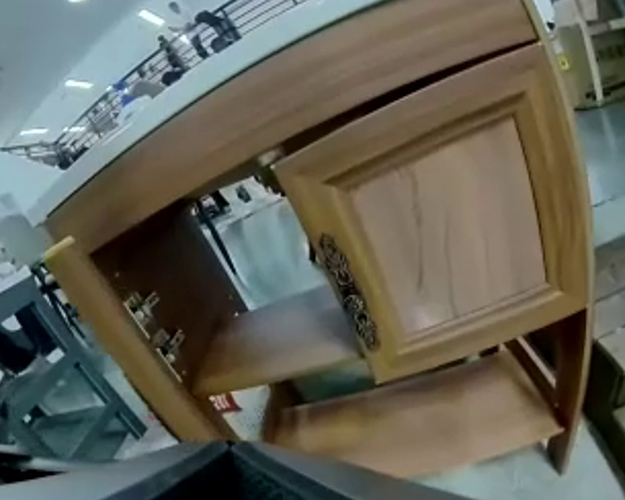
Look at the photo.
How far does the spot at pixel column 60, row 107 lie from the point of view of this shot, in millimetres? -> 5344
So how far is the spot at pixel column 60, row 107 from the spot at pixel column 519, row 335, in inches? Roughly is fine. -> 332
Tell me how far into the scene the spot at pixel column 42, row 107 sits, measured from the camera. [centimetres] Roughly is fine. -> 511
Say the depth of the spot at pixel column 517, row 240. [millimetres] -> 313
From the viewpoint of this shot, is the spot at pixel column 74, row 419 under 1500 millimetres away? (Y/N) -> Y
